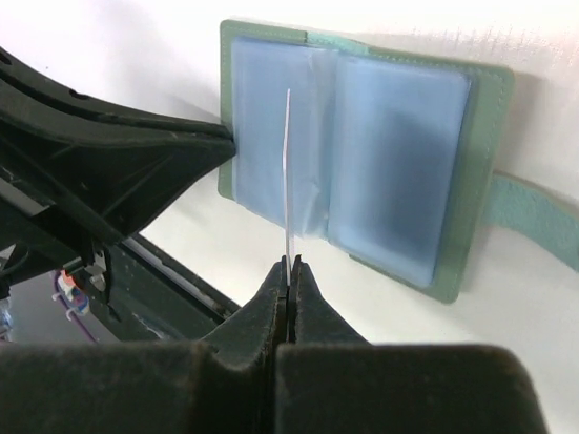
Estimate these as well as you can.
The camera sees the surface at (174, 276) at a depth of 14.2 in.
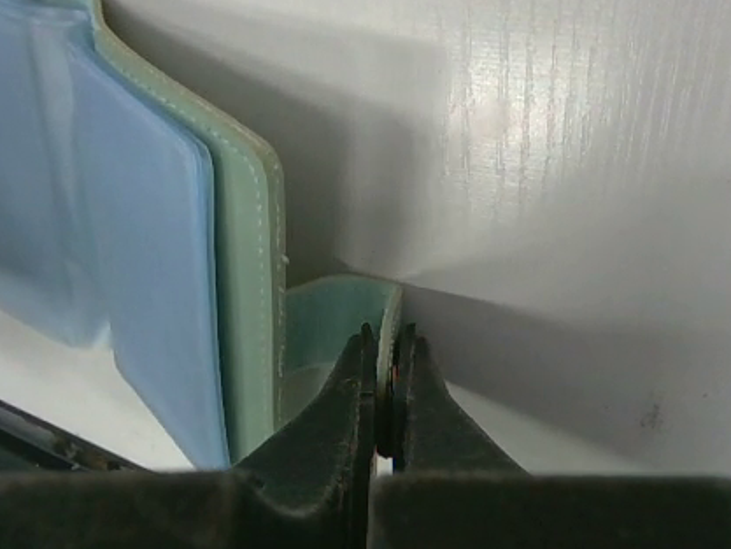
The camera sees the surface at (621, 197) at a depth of 4.4 in.
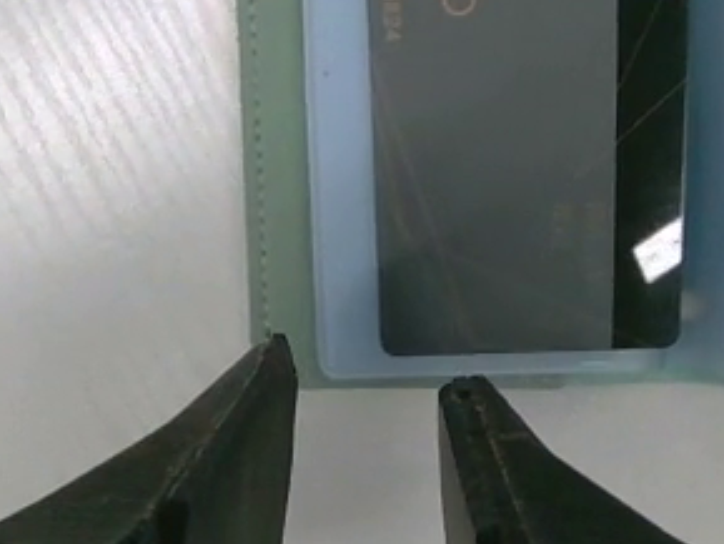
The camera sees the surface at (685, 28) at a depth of 6.5 in.
